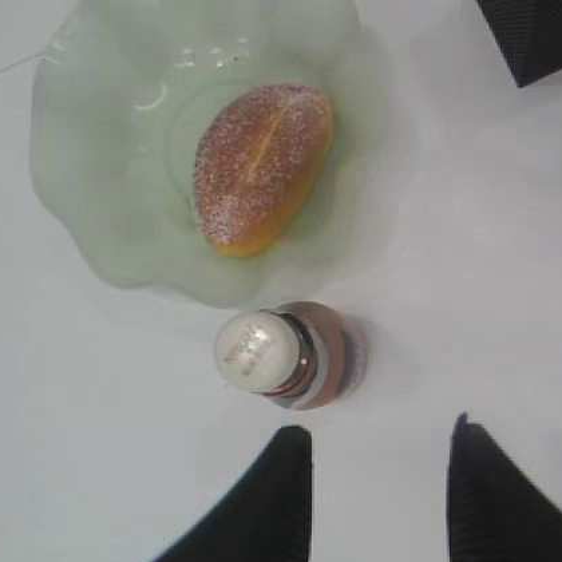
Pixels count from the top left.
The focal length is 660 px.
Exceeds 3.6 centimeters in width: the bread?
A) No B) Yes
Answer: B
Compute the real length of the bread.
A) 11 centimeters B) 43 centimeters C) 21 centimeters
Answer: A
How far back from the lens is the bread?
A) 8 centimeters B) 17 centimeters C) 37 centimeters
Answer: C
